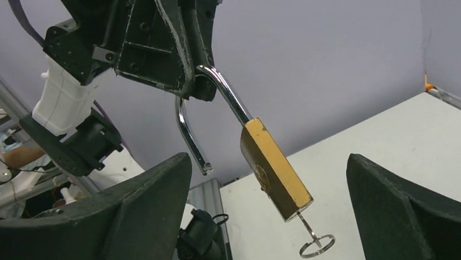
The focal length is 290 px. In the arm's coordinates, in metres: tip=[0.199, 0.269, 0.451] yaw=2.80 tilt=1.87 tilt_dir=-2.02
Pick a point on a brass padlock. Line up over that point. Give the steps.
Brass padlock: at (285, 188)
Spot straight below the gripper: (268, 160)
Offset right in the image ≈ 0.007 m
Offset up in the image ≈ -0.020 m
Image right, in the arm's axes = (cos(yaw), sin(yaw)) = (cos(2.80), sin(2.80)) = (-0.942, 0.335)
Image up, in the arm's axes = (-sin(yaw), cos(yaw)) = (-0.335, -0.942)
Move = offset right · image right + offset up · image up = 0.007 · (-0.942, 0.335) + (-0.020) · (-0.335, -0.942) = (0.000, 0.021) m
New position = tip + move = (0.199, 0.269) + (0.000, 0.021) = (0.199, 0.290) m
Distance to move = √(0.000² + 0.021²) = 0.021 m
Already lined up (within 0.02 m)? 0.021 ≥ 0.02, so no
